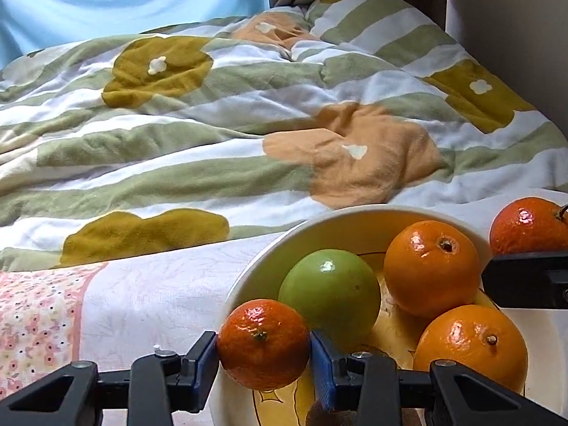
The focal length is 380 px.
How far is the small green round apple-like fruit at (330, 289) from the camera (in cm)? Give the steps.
Real size ≈ 5.1 cm
Endpoints: (294, 265), (375, 320)
Apparent size = sqrt((375 - 294)^2 + (320 - 265)^2) = 98 px
Depth = focal length * real size / apparent size = 380 * 5.1 / 98 = 19.8 cm
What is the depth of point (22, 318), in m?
0.24
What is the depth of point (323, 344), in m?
0.13
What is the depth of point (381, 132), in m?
0.59
